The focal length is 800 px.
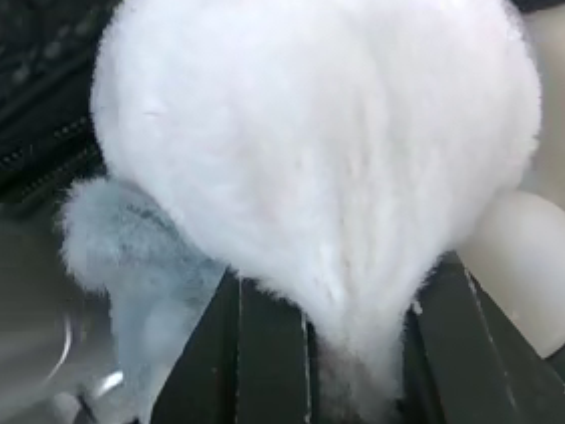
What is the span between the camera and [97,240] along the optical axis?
0.10 meters

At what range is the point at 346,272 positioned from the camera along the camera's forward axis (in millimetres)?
72

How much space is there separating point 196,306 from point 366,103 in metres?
0.03

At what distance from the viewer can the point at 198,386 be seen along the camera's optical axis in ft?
0.23

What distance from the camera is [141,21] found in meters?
0.09

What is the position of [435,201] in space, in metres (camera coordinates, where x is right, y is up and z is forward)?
(0.014, 0.001, 0.076)

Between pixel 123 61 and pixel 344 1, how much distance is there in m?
0.03

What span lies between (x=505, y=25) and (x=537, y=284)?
30 mm

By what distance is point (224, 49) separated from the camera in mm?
74

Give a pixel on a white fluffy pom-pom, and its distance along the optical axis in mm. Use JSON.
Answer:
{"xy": [320, 121], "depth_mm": 72}

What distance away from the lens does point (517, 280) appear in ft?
0.30

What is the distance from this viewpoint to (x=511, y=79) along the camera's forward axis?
84 mm

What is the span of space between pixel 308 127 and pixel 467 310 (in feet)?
0.07

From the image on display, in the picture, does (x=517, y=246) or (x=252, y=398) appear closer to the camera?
(x=252, y=398)

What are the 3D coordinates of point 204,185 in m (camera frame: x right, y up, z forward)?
(-0.007, 0.003, 0.075)

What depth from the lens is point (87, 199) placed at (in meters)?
0.10
